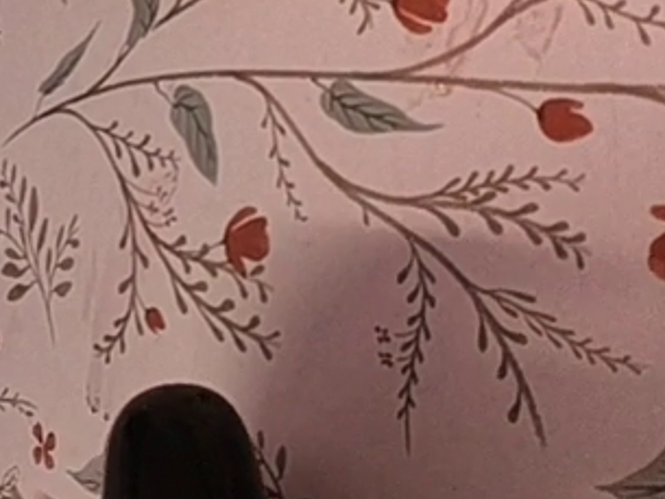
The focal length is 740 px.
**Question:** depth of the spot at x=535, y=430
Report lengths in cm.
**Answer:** The camera is separated from the spot at x=535, y=430 by 10.0cm.

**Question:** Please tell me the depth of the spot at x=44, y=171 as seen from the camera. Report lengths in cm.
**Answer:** The spot at x=44, y=171 lies at roughly 18.1cm from the camera.

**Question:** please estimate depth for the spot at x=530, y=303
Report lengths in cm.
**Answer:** From the lens, the spot at x=530, y=303 is about 10.2cm away.

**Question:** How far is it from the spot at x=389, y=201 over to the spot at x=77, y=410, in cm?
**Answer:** The spot at x=389, y=201 and the spot at x=77, y=410 are 9.7cm apart.

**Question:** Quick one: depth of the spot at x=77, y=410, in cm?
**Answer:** From where the picture was taken, the spot at x=77, y=410 is about 16.8cm away.

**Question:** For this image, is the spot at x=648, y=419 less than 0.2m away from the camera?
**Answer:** Yep.

